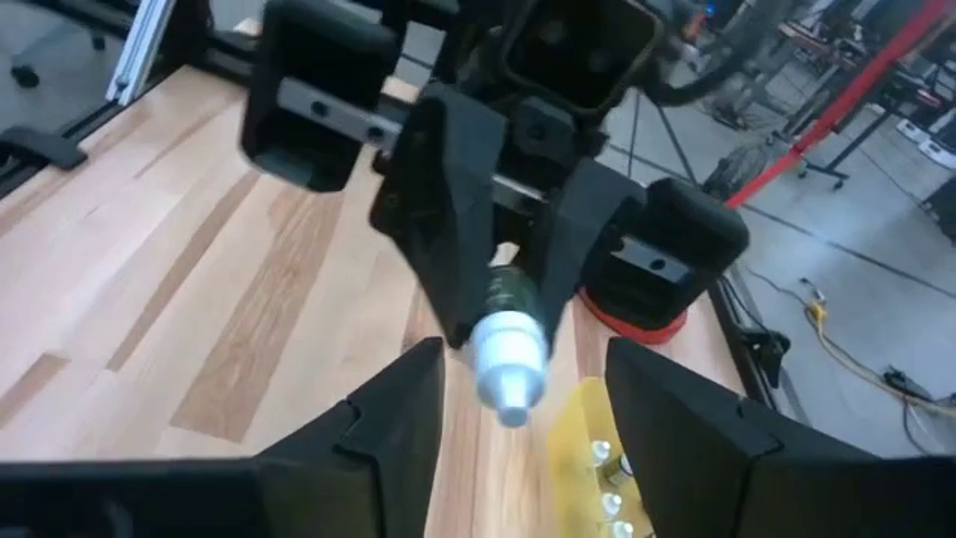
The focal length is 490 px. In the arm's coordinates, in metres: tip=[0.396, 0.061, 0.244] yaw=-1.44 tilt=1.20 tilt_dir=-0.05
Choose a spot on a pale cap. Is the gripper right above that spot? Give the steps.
Pale cap: pixel (507, 356)
Spot straight below the gripper: (526, 354)
Gap right in the picture ~ -0.008 m
Gap up in the picture ~ -0.006 m
Picture right, in the arm's axes = (cos(yaw), sin(yaw)) = (cos(-1.44), sin(-1.44)) = (0.130, -0.991)
Picture up, in the arm's axes = (-sin(yaw), cos(yaw)) = (0.991, 0.130)
Move = gap right * picture right + gap up * picture up = -0.008 * (0.130, -0.991) + (-0.006) * (0.991, 0.130) = (-0.007, 0.007) m
Goal = tip + move = (0.396, 0.061) + (-0.007, 0.007) = (0.389, 0.068) m
Length of the move = sqrt((-0.007)**2 + 0.007**2) = 0.010 m
Lined up (within 0.02 m)? 0.010 < 0.02, so yes
